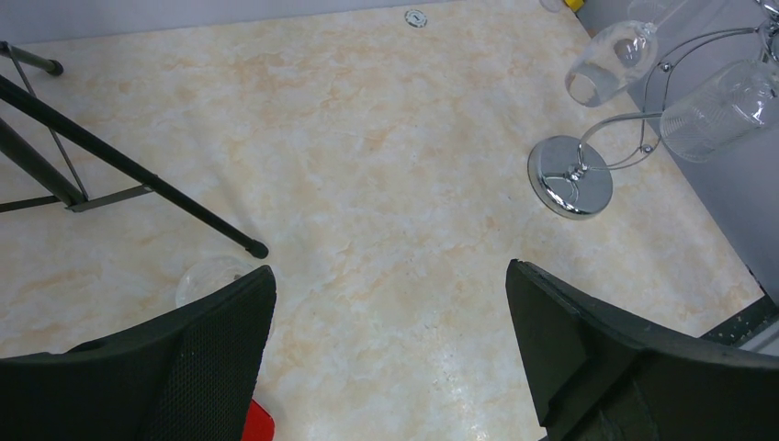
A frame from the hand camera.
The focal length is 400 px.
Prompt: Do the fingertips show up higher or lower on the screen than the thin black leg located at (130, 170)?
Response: In the image, the fingertips appear lower than the thin black leg located at (130, 170).

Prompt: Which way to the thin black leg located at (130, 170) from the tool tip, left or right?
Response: That's left.

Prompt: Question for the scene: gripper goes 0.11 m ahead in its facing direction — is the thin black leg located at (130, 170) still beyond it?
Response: Yes

